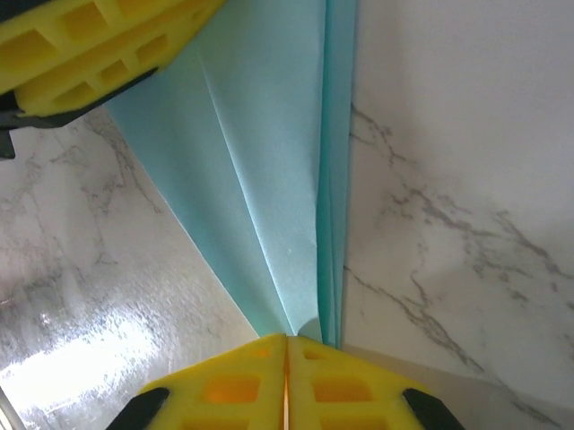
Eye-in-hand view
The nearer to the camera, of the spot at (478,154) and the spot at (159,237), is the spot at (478,154).
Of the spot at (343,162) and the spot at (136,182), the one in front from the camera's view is the spot at (343,162).
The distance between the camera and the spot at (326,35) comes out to 8cm.
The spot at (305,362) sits 7cm from the camera.
